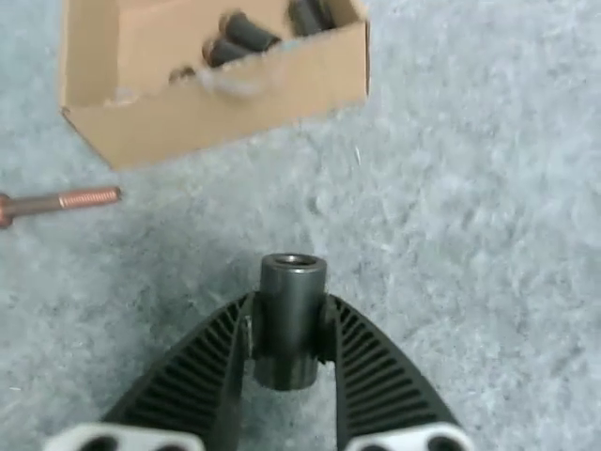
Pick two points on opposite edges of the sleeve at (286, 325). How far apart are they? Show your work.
Physical span: about 4.0 cm
Edge pixels: (281, 390), (293, 252)
Apparent span = sqrt((293 - 281)^2 + (390 - 252)^2) = 139 px
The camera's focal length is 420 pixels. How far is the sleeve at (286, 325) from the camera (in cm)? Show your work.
Depth = focal length * physical span / apparent span = 420 * 4.0 / 139 = 12.1 cm
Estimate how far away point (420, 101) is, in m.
0.23
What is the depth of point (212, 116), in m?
0.22
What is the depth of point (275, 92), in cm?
21.6
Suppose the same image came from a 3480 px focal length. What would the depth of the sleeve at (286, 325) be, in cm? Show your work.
Depth = focal length * physical span / apparent span = 3480 * 4.0 / 139 = 100.1 cm
